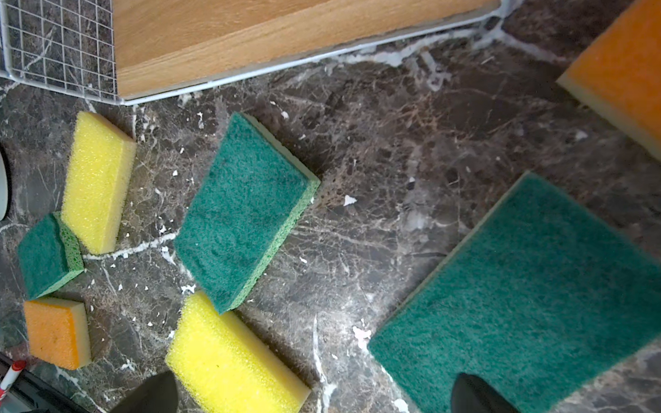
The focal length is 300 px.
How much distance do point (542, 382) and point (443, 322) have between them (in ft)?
0.143

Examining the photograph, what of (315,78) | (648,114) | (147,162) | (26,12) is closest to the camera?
(648,114)

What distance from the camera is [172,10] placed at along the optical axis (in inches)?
8.91

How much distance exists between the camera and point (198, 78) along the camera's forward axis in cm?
22.1

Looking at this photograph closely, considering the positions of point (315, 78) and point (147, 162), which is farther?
point (147, 162)

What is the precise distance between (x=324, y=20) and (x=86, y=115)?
251 mm

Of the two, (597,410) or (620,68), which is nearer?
(620,68)

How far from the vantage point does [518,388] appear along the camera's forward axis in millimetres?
138

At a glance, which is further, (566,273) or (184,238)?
(184,238)

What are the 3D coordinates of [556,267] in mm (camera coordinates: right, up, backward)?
(93, -24, -131)

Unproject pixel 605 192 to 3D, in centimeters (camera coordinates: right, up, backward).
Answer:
(11.8, 0.5, -14.0)

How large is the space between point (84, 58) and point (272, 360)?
1.120 ft

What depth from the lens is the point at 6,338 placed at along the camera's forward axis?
1.503 ft

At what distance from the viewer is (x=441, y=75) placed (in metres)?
0.164

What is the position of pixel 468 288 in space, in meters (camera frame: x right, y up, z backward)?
(0.064, -0.037, -0.145)

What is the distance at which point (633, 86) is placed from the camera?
120mm

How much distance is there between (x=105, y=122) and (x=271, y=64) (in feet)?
0.641

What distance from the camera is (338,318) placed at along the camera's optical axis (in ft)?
0.650

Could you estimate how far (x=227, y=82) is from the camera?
0.224 metres

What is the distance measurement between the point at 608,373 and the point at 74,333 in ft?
1.517

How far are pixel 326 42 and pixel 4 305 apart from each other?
2.101ft

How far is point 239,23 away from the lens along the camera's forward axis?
20.1 cm

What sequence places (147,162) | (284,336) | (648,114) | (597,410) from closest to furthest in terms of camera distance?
(648,114)
(597,410)
(284,336)
(147,162)
